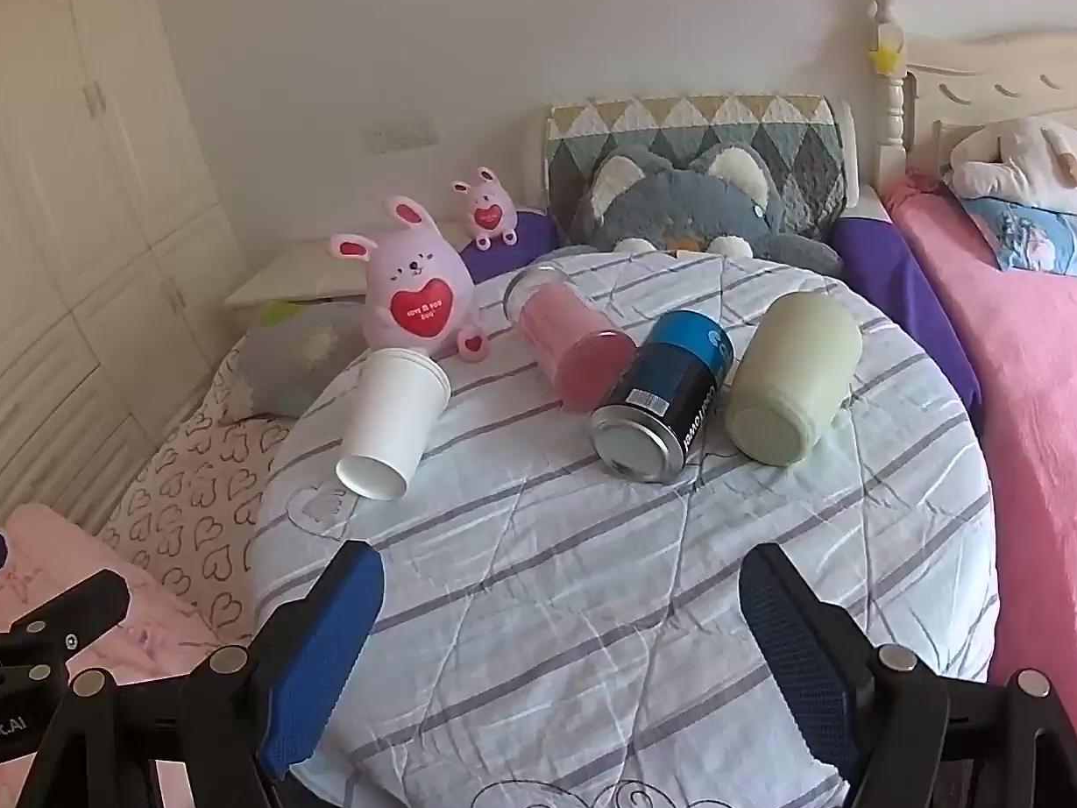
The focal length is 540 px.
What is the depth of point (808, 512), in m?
0.29
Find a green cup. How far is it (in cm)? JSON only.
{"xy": [795, 380], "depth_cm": 30.2}
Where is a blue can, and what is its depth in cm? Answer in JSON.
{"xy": [663, 402], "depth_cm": 31.4}
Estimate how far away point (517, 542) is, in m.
0.32
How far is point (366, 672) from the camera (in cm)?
26.4
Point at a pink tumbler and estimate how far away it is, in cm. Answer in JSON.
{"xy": [574, 345], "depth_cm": 37.6}
